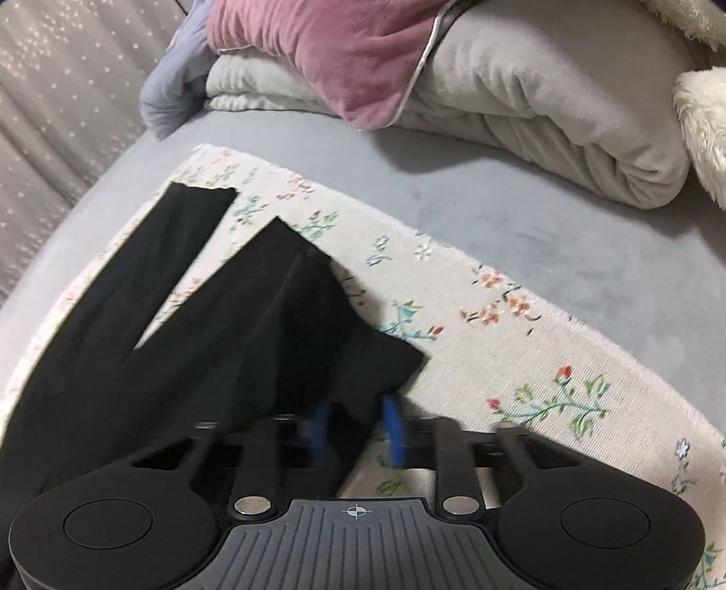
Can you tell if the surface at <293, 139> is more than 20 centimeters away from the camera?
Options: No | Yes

Yes

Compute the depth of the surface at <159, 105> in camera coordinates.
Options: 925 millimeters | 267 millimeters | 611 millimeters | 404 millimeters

611 millimeters

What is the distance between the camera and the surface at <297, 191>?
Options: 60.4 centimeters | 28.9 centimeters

28.9 centimeters

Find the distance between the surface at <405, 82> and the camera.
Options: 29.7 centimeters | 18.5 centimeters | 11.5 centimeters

18.5 centimeters

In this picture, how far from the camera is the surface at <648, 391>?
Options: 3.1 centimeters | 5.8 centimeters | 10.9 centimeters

10.9 centimeters

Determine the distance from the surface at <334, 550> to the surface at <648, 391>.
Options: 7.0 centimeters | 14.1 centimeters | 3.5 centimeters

14.1 centimeters

